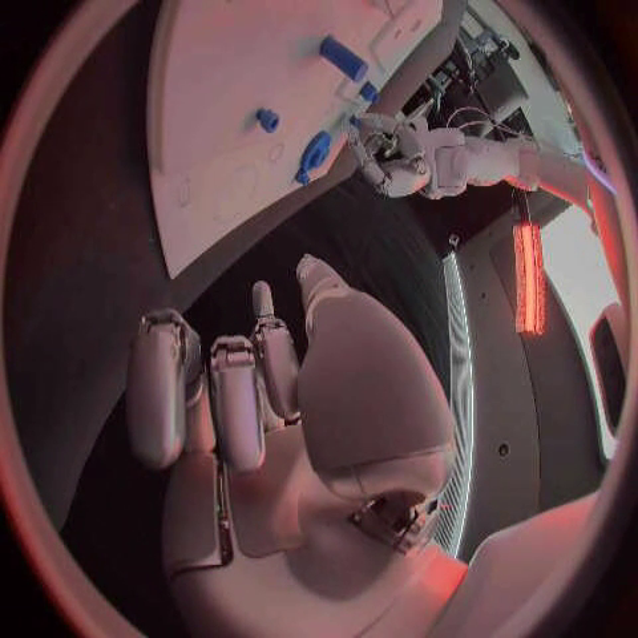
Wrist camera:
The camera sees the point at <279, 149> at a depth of 17.0 centimetres.
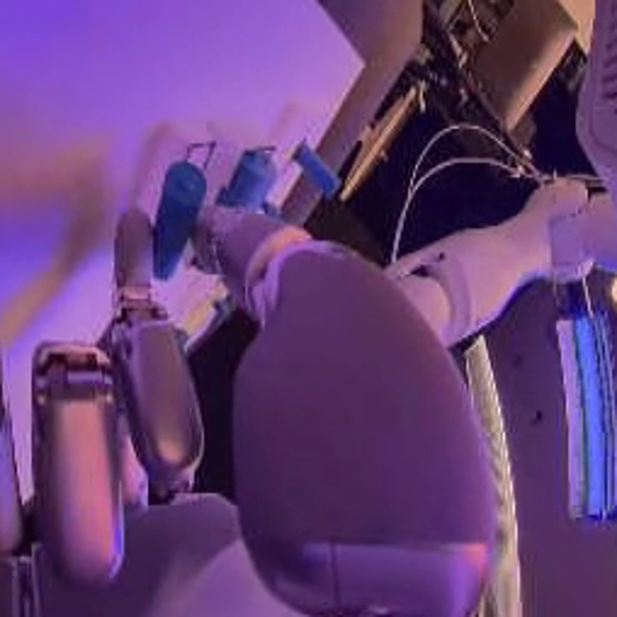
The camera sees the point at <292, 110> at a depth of 22.1 centimetres.
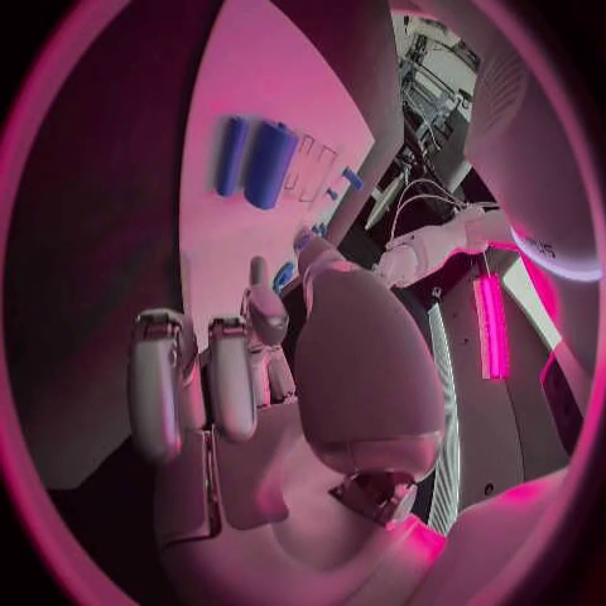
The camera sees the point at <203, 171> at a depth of 10.1 centimetres.
